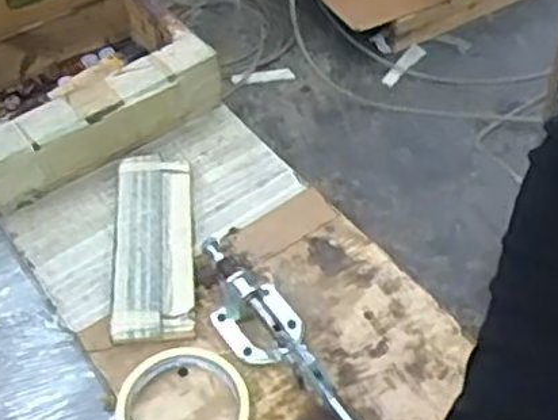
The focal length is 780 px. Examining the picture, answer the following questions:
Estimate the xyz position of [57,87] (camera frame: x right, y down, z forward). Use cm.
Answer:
(-22.5, -12.5, 77.5)

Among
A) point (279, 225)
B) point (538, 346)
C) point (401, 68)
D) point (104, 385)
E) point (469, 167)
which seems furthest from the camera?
point (401, 68)

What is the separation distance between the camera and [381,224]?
1680mm

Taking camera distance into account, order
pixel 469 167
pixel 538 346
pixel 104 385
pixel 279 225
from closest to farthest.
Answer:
pixel 538 346 → pixel 104 385 → pixel 279 225 → pixel 469 167

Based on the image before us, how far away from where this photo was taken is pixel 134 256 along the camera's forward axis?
628 mm

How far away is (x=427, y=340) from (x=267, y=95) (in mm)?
1495

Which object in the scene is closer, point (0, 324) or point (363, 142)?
point (0, 324)

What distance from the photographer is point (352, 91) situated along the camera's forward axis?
2038 millimetres

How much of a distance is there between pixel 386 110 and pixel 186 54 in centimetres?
130.1

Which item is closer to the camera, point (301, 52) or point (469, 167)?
point (469, 167)

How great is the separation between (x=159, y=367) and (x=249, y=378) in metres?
0.067

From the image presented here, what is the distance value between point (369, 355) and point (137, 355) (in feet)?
0.569

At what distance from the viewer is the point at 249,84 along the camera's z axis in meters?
2.081

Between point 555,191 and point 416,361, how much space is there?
0.772 ft

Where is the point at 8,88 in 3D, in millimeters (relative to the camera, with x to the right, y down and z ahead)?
(-287, -129, 805)

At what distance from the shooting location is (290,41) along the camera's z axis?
7.032 feet

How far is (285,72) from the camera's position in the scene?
2097 millimetres

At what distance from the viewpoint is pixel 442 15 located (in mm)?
2146

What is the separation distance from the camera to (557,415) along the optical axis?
384 millimetres

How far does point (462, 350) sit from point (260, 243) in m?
0.182

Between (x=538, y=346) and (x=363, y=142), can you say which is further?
(x=363, y=142)

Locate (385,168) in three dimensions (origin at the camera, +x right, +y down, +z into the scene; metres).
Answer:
(0.245, -0.096, 1.833)

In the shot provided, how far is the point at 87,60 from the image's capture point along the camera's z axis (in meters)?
0.828
